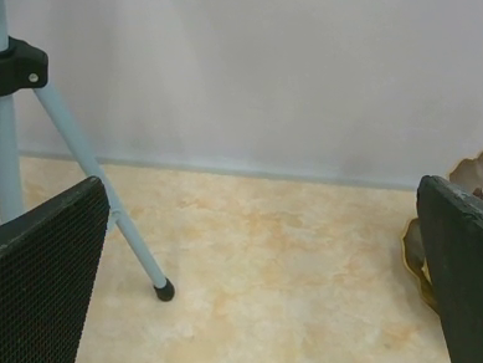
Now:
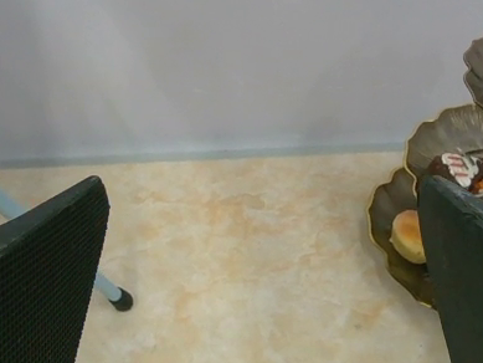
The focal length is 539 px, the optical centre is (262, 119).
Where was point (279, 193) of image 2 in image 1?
[316, 215]
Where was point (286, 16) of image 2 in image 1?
[343, 49]
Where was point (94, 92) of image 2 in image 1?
[155, 98]
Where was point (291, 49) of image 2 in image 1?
[342, 80]
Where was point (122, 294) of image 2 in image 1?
[167, 283]
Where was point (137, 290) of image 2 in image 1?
[178, 284]
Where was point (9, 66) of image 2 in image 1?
[83, 63]
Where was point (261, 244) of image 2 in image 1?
[297, 258]
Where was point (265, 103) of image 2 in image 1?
[310, 130]
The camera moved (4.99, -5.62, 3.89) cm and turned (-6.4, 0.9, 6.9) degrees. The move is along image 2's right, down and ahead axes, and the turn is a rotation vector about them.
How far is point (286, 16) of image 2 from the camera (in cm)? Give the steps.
Match in image 1: (343, 49)
Lens distortion: small
Corrected for the turn = (343, 49) rotated by (6.4, -0.9, -6.9) degrees = (323, -22)
Shift in y = -22 - 16 = -38 px
Pixels from centre = -22 - 119 = -141 px
Depth = (focal length · move down - pixels from centre · move ahead) / shift = (539 · (-5.62) - (-141) · 3.89) / (-38) = (-3029.18 - (-548.49)) / (-38) = -2480.69 / (-38) = 65.3 cm
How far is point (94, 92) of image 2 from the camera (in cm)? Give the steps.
Match in image 1: (155, 98)
Lens distortion: small
Corrected for the turn = (155, 98) rotated by (6.4, -0.9, -6.9) degrees = (140, 51)
Shift in x = 140 - 94 = 46 px
Pixels from centre = 140 - 262 = -122 px
Depth = (focal length · move right - pixels from centre · move ahead) / shift = (539 · 4.99 - (-122) · 3.89) / 46 = (2689.61 - (-474.58)) / 46 = 3164.19 / 46 = 68.8 cm
